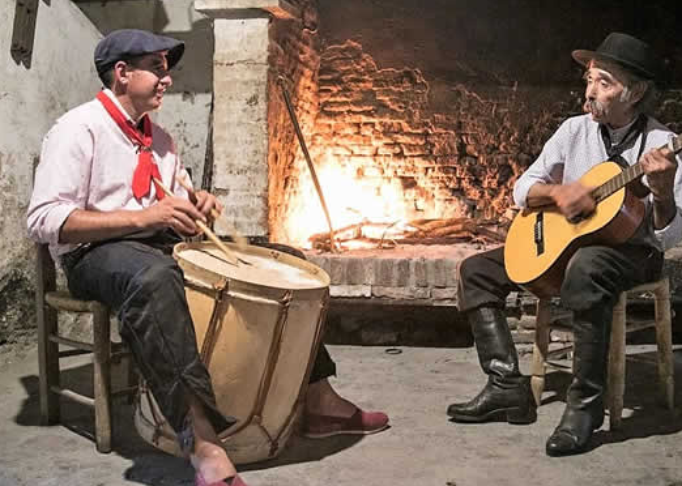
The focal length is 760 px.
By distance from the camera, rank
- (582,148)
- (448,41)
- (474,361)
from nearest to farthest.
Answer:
1. (582,148)
2. (474,361)
3. (448,41)

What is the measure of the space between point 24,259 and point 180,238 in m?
1.94

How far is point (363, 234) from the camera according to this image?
5.84 meters

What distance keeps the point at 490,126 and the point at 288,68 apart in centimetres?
176

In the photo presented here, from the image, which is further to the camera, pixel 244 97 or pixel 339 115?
pixel 339 115

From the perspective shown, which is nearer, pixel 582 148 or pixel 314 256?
pixel 582 148

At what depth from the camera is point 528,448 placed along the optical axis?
2861 millimetres

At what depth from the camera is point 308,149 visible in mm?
6181

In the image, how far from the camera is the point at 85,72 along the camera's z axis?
5357 millimetres

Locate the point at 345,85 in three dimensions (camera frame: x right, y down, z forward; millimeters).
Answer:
(38, -1304, 6230)

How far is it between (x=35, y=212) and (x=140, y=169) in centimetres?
41

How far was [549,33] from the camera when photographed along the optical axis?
6.05 metres

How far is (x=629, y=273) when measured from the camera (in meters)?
2.94

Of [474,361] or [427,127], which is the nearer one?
[474,361]

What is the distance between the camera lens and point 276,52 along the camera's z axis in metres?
5.16

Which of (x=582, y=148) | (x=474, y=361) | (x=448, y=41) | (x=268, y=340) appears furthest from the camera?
(x=448, y=41)

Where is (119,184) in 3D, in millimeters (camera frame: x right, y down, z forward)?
(-815, -215, 2784)

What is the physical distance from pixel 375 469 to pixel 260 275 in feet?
2.59

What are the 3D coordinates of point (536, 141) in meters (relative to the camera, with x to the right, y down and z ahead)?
(1.57, -0.81, 6.05)

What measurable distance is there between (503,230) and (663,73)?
1.79 meters

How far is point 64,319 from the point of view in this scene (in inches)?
199

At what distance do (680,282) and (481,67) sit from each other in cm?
246

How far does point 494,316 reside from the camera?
323 cm
